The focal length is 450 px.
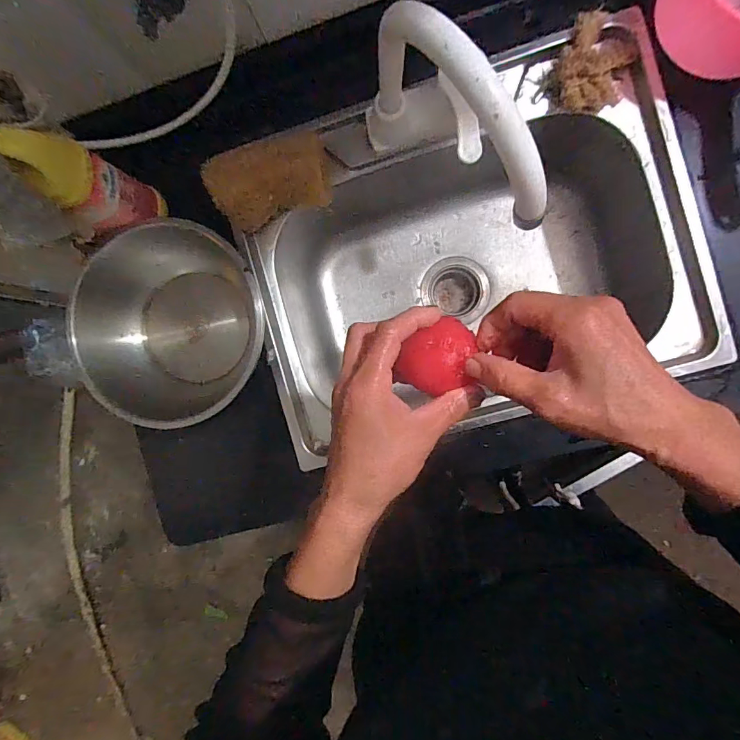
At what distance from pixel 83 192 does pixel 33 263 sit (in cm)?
11.6

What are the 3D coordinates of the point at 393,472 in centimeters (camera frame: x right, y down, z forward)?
(1.5, 6.5, 28.4)

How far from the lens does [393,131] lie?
49.6 cm

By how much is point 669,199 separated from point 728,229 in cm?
7.2

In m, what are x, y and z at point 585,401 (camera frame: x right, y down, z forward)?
(0.120, 0.017, 0.249)

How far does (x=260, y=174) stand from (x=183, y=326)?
21.7cm

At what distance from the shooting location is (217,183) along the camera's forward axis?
0.501m

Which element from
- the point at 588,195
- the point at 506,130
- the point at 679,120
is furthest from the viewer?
the point at 588,195

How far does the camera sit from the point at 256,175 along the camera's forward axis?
50.3cm

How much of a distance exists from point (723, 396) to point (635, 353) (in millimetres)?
370

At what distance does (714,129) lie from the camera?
0.492 meters

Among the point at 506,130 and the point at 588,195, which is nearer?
the point at 506,130

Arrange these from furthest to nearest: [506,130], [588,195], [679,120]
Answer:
[588,195], [679,120], [506,130]

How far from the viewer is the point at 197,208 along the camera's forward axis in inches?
23.31

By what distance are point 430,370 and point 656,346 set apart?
36.8 centimetres

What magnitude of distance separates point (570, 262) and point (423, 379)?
0.497m

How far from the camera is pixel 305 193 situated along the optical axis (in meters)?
0.524

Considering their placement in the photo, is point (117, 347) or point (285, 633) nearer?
point (285, 633)

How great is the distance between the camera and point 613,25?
500 mm

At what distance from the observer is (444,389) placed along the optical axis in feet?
1.023

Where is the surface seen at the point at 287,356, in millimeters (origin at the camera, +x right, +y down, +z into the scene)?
(-106, -18, 571)

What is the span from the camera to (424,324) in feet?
0.986

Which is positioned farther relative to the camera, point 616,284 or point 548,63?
point 616,284
